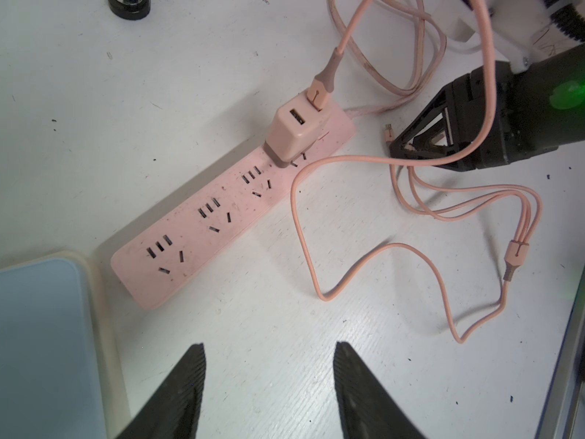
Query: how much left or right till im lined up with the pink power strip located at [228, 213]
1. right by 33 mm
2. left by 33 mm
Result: 2.
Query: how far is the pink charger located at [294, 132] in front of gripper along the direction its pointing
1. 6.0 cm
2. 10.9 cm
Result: 2.
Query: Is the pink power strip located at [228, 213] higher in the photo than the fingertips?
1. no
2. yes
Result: 2.
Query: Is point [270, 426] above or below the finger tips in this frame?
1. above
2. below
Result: 2.
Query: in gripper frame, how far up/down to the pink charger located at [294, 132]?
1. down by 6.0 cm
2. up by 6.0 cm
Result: 2.
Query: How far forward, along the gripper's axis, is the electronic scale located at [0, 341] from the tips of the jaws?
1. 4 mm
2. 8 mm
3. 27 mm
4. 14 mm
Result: 3.
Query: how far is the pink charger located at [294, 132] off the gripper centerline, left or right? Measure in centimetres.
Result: right by 1.5 cm
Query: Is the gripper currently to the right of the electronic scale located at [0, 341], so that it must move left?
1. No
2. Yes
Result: 2.
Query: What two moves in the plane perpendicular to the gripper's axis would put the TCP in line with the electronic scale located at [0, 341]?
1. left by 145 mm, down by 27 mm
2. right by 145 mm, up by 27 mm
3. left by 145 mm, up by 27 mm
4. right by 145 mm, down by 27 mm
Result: 1.
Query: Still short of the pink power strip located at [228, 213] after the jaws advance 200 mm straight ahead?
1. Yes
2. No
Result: 2.
